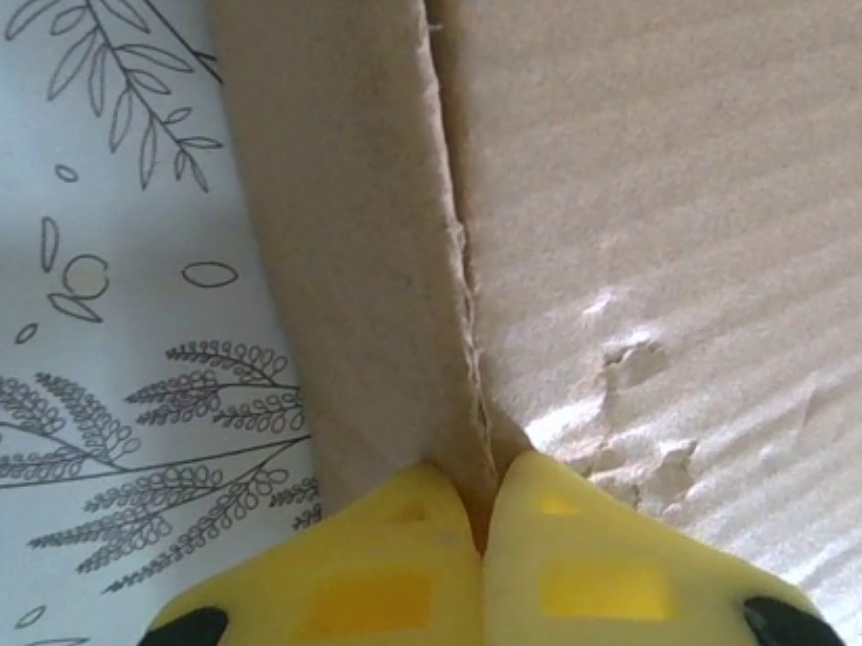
How far is it, along the gripper's heading, from the fingertips to the paper box at (735, 87)?
Answer:
~2.7 centimetres
Does the hand have to go higher or lower in its camera image to point at the paper box at (735, 87)?
Answer:
up
Looking at the gripper, is the paper box at (735, 87) off to its left or its right?
Answer:
right
